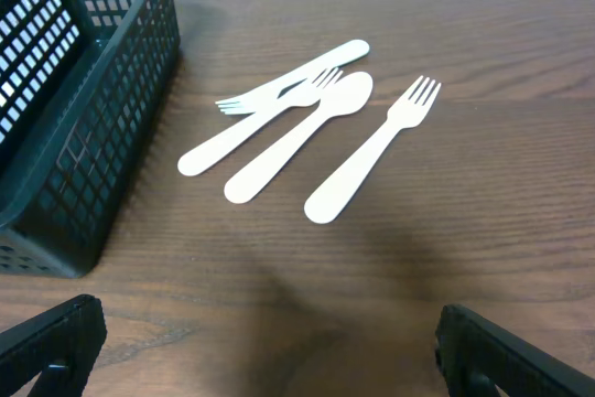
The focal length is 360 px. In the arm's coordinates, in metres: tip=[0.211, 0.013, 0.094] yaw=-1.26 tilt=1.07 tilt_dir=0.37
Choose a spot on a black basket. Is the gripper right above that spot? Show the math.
Black basket: at (44, 76)
Going straight down, the gripper lands at: (290, 391)
Offset right in the picture ≈ -0.211 m
Offset up in the picture ≈ 0.244 m
Picture right, in the arm's axes = (cos(yaw), sin(yaw)) = (cos(-1.26), sin(-1.26)) = (0.306, -0.952)
Picture up, in the arm's axes = (-sin(yaw), cos(yaw)) = (0.952, 0.306)
Move = offset right * picture right + offset up * picture up = -0.211 * (0.306, -0.952) + 0.244 * (0.952, 0.306) = (0.168, 0.276) m
Target = tip + move = (0.211, 0.013) + (0.168, 0.276) = (0.379, 0.289) m
Distance to move = sqrt(0.168^2 + 0.276^2) = 0.323 m
Lined up (within 0.02 m)? 0.323 >= 0.02, so no
